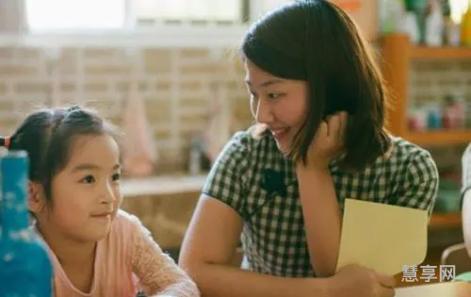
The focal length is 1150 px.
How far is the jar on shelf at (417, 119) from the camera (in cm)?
424.2
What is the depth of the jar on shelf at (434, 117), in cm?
432.3
